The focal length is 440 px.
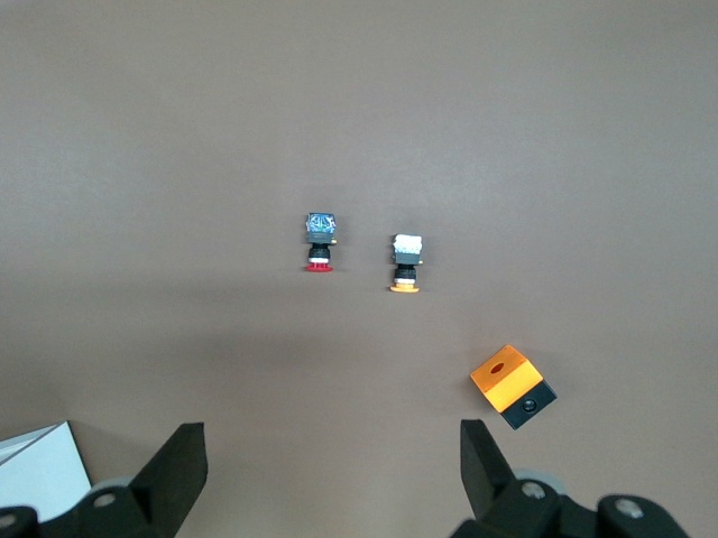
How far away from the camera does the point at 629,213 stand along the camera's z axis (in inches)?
23.59

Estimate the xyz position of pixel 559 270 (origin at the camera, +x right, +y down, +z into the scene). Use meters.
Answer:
(0.278, 0.000, 0.608)

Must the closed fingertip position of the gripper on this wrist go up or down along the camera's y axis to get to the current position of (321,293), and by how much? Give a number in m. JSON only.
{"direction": "up", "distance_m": 0.029}

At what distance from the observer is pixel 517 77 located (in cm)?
57.8

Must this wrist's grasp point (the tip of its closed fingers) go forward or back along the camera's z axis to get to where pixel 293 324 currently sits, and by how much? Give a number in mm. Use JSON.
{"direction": "forward", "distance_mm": 450}

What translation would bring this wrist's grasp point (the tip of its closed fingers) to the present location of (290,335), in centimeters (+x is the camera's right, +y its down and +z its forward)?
(-9.1, 3.2, 45.2)

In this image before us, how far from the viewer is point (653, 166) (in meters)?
0.59

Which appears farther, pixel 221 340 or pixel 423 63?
pixel 221 340

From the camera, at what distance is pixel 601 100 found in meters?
0.58

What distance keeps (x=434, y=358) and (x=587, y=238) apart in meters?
0.27

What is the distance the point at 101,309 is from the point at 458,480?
574 millimetres

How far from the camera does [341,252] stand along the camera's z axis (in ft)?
1.98

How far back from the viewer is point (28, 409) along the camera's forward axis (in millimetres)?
622

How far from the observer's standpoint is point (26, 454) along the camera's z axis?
1.766 ft

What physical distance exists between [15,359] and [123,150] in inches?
13.33

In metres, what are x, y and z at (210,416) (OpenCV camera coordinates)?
(-0.219, 0.212, 0.627)

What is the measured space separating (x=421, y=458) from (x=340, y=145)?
46.6cm

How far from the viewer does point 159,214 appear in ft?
1.95

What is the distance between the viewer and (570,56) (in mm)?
575

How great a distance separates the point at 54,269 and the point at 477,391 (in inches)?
24.56

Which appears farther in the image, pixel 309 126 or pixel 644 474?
pixel 644 474

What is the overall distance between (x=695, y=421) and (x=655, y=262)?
0.25 m

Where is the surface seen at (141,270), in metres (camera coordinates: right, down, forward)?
(-0.307, 0.000, 0.603)

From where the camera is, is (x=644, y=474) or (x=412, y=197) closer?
(x=412, y=197)

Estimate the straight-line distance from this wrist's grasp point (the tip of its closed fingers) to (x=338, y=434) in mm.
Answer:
503
